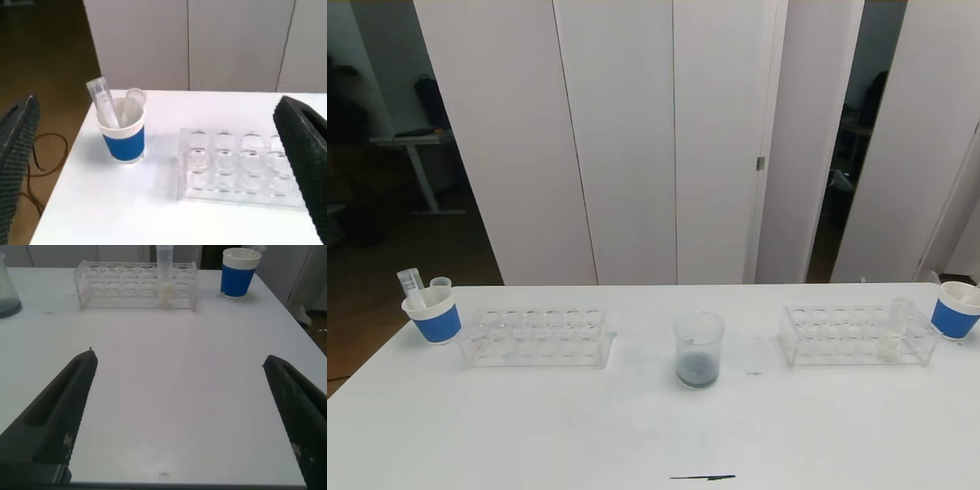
[request] Report the depth value at the counter at (143,230). I need it in m.
[reply] 0.43
[request] Based on this photo, what's the distance between the counter at (143,230) and the blue-banded paper cup at (124,140), in m?
[reply] 0.13
[request] Estimate the distance that separates the point at (73,58) and the point at (153,210). I need it in m.
[reply] 1.97
[request] Estimate the distance from the camera to the blue-banded paper cup at (124,140). I need it in m.
[reply] 0.47
